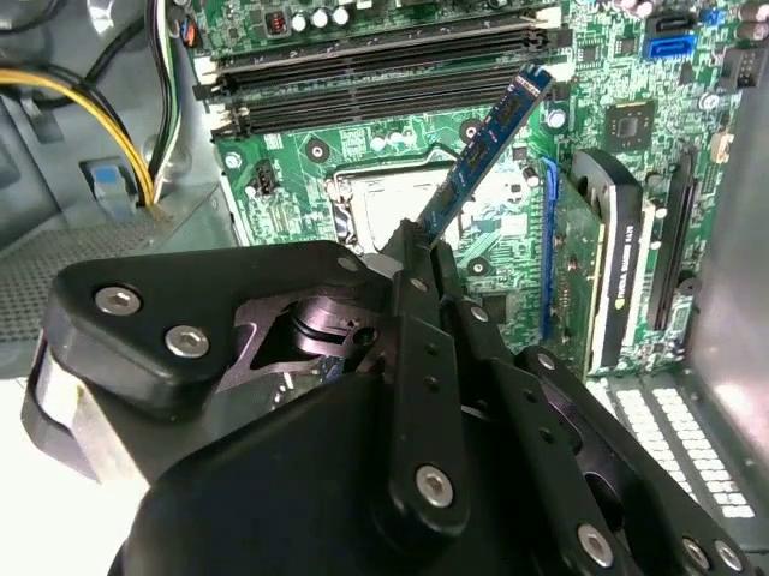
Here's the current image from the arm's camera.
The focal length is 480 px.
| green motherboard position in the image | [302, 162] |
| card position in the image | [601, 276] |
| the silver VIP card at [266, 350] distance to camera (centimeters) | Silver VIP card not visible |
